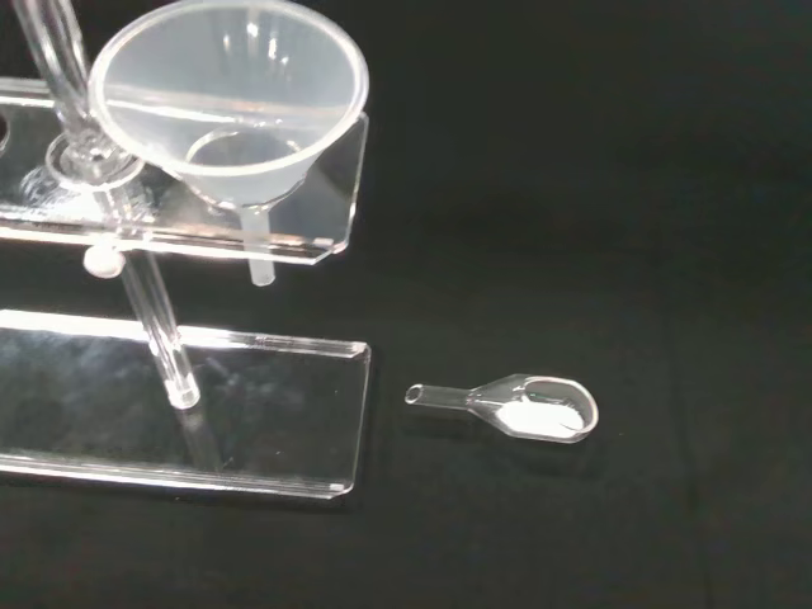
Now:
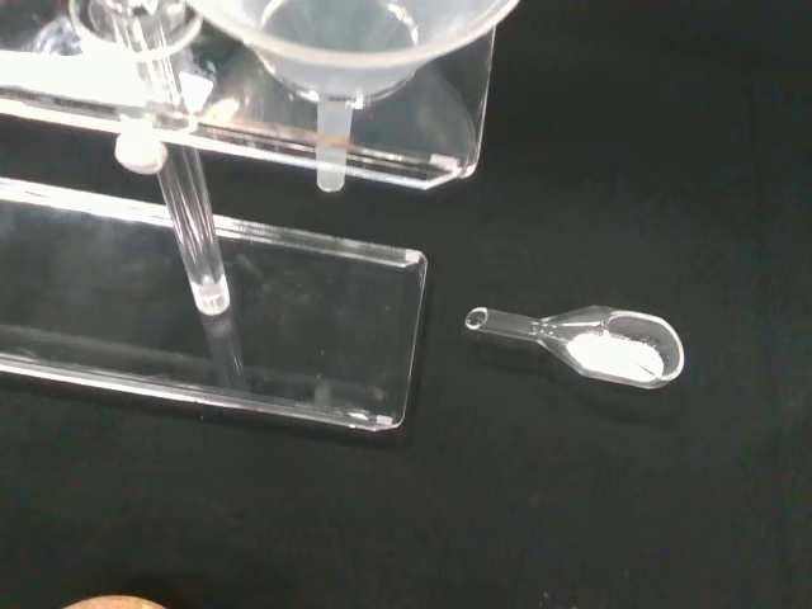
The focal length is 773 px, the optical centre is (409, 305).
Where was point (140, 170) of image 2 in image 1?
[103, 275]
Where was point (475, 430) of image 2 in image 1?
[418, 491]
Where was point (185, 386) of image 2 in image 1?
[161, 471]
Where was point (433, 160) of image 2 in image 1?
[315, 242]
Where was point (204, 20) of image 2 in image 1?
[145, 161]
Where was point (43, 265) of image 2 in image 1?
[40, 379]
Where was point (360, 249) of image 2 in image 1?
[312, 345]
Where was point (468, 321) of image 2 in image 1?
[407, 397]
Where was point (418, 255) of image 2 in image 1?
[363, 346]
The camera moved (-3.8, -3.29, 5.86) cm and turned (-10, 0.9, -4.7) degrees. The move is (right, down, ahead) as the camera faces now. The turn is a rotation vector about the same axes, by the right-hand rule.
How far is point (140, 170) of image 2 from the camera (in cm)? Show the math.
Same point in image 1: (103, 275)
Lens distortion: small
Corrected for the turn = (103, 275) rotated by (10, -0.9, 4.7) degrees = (90, 110)
Parallax in y = 110 − 170 = -60 px
Pixels from centre = 110 − 305 = -195 px
Depth = (focal length × move down − pixels from centre × move ahead) / parallax = (773 × (-3.29) − (-195) × 5.86) / (-60) = (-2543.17 − (-1142.7)) / (-60) = -1400.47 / (-60) = 23.3 cm
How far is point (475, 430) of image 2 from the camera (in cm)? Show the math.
Same point in image 1: (418, 491)
Lens distortion: small
Corrected for the turn = (418, 491) rotated by (10, -0.9, 4.7) degrees = (396, 352)
Parallax in x = 396 − 475 = -79 px
Pixels from centre = 396 − 409 = -13 px
Depth = (focal length × move right − pixels from centre × move ahead) / parallax = (773 × (-3.8) − (-13) × 5.86) / (-79) = (-2937.4 − (-76.18)) / (-79) = -2861.22 / (-79) = 36.2 cm
